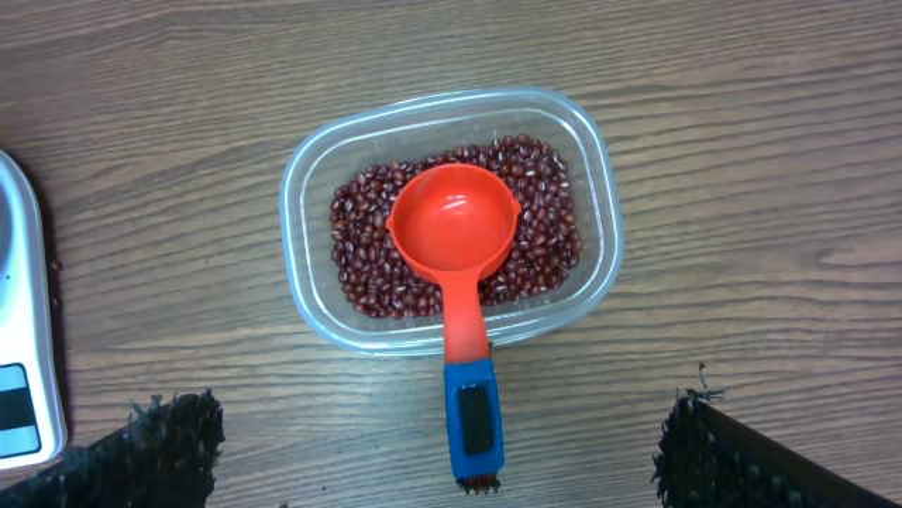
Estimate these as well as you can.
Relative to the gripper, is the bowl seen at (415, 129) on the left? yes
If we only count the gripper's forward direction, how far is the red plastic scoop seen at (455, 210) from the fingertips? around 6.6 inches
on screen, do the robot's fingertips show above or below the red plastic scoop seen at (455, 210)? below
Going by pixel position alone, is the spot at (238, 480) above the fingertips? no
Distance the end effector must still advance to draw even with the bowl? around 6.4 inches
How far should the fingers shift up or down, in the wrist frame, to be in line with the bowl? 1.3 inches up
